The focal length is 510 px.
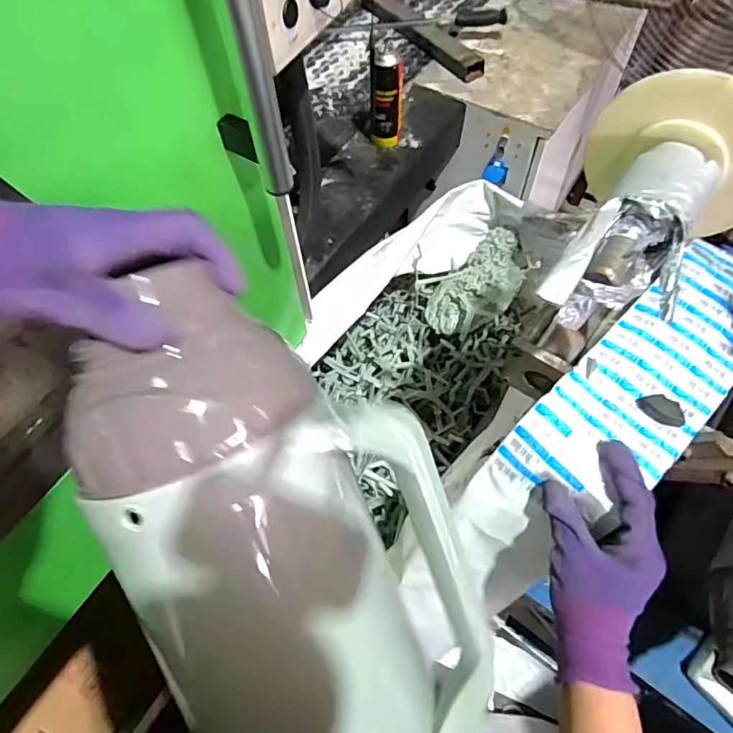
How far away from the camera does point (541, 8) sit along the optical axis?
1.334m

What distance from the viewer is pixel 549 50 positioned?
1.248 metres

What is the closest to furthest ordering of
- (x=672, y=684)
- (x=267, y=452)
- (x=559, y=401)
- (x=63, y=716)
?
(x=267, y=452)
(x=559, y=401)
(x=672, y=684)
(x=63, y=716)

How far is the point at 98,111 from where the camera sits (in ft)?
1.361

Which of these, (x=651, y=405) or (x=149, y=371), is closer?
(x=149, y=371)

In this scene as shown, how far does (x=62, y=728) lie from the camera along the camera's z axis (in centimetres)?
106.5

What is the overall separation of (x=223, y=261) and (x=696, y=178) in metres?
0.335

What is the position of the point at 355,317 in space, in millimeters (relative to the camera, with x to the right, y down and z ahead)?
(-19, -84, 877)

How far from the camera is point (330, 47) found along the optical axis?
4.267 feet

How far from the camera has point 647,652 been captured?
788mm

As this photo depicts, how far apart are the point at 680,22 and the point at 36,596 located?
176.5cm

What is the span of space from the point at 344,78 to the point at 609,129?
39.09 inches

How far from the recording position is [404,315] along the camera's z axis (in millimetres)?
991

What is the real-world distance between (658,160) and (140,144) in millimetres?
429

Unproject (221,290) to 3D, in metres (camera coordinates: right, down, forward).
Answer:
(-0.089, -0.046, 0.313)

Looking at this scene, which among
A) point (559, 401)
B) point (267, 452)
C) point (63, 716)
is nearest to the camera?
point (267, 452)

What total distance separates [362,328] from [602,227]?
2.281ft

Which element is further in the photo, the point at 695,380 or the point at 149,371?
the point at 695,380

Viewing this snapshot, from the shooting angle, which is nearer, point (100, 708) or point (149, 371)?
point (149, 371)

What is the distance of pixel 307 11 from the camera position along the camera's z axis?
1.833 ft

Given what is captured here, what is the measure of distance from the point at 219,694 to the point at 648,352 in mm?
431

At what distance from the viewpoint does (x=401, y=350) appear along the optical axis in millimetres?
939

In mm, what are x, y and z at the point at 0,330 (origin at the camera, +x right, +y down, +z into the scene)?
(-293, -29, 409)
